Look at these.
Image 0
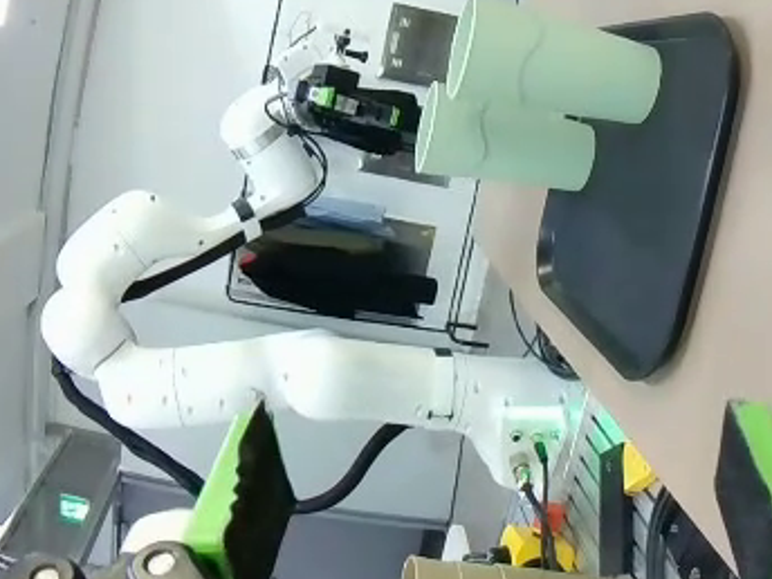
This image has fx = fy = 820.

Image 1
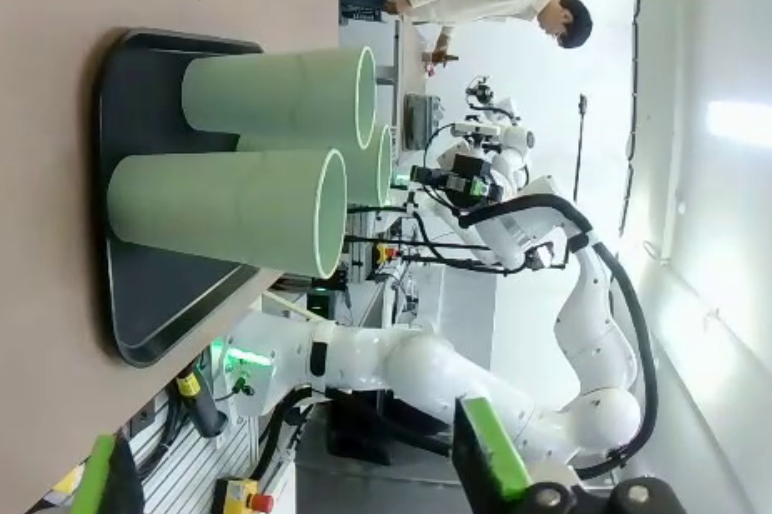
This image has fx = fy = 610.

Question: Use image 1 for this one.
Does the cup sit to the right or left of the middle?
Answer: Left.

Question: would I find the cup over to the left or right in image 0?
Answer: Right.

